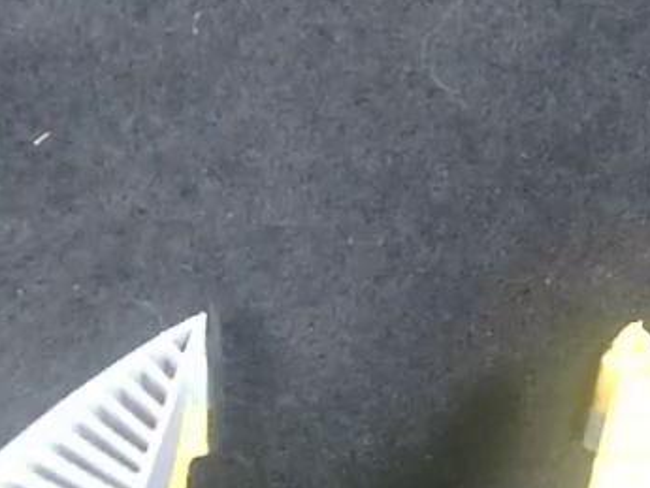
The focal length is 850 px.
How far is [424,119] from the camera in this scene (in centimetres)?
14.3

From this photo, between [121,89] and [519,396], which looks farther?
[519,396]

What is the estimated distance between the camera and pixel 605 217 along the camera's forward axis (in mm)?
153

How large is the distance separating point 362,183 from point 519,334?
0.040 m

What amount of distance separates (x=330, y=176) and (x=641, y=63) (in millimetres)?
59

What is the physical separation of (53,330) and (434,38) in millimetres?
78

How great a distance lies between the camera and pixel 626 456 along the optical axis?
98 millimetres

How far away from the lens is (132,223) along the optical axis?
0.135m

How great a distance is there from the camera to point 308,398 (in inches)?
5.74

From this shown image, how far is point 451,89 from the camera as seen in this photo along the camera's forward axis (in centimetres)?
14.3

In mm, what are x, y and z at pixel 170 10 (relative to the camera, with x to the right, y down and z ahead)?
(-24, -36, 132)

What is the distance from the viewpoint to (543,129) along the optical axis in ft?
0.485

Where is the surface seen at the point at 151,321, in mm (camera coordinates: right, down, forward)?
(-28, 13, 138)

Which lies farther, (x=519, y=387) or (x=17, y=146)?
(x=519, y=387)

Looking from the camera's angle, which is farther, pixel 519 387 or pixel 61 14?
pixel 519 387

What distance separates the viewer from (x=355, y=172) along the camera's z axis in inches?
5.58

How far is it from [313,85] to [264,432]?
59 millimetres

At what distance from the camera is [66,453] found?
9.4 centimetres

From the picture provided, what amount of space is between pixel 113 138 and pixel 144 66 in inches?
0.48

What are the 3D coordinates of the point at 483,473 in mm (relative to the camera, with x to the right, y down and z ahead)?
(29, 42, 155)

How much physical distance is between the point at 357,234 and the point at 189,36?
0.138 ft
